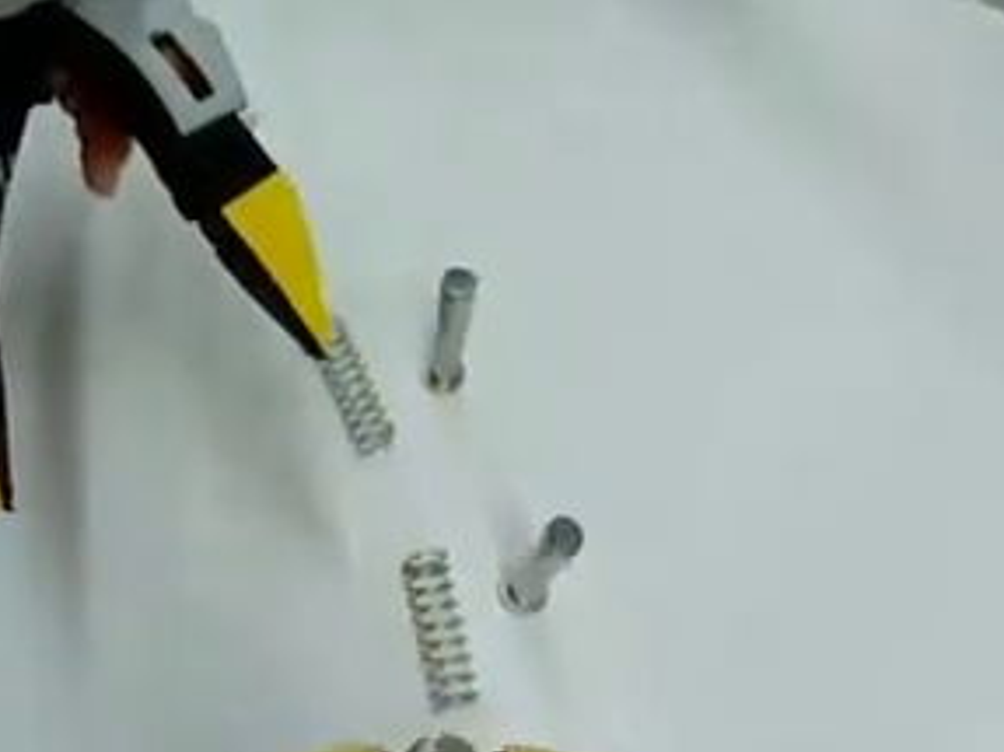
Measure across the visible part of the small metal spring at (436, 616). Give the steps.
Physical span ≈ 5.4 cm
Edges: (421, 550), (458, 707)
Apparent span = √((458 - 421)² + (707 - 550)²) = 161 px
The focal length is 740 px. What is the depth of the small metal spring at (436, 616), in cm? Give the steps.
Distance = focal length × physical span / apparent span = 740 × 5.4 / 161 = 24.8 cm
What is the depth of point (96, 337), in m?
0.285
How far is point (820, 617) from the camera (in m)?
0.244
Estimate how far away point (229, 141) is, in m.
0.178
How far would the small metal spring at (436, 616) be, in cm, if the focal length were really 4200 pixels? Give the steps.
Distance = focal length × physical span / apparent span = 4200 × 5.4 / 161 = 140.9 cm
